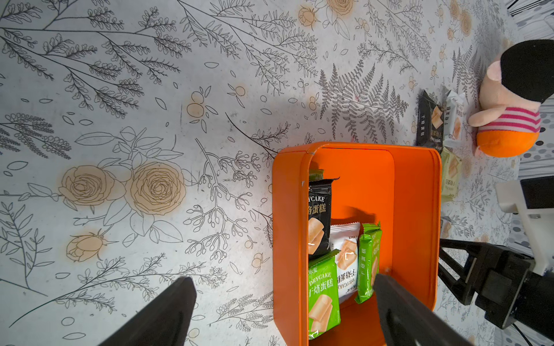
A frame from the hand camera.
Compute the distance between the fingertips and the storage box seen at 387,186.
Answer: around 23.0 centimetres
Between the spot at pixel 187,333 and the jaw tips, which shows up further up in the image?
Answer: the jaw tips
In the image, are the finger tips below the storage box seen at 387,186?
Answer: yes
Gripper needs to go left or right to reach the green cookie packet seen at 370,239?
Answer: right
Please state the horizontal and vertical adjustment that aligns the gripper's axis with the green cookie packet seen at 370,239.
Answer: right by 10.2 centimetres and down by 7.4 centimetres
